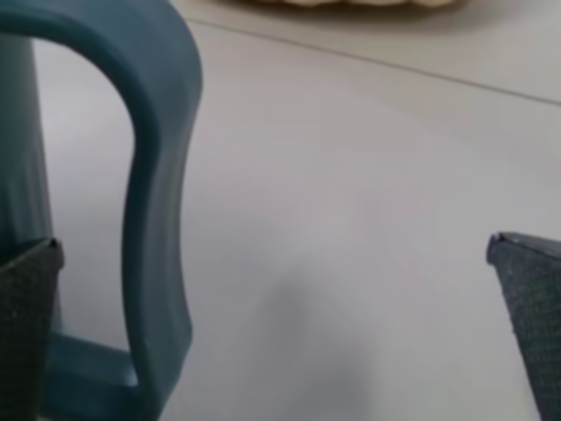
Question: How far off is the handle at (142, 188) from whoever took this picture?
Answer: 76mm.

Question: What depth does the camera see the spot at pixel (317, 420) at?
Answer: 121mm.

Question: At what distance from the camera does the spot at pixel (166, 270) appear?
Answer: 88mm.

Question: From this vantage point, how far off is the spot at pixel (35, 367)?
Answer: 78mm.

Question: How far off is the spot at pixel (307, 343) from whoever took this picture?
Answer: 136mm.

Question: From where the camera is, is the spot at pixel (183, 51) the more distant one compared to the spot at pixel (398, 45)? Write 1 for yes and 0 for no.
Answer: 0

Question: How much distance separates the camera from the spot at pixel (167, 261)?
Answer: 88mm.

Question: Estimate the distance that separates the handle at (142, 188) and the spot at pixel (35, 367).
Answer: 28mm.

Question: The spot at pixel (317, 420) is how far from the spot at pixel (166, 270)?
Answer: 52mm.

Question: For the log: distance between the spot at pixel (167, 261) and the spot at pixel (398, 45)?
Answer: 221mm.

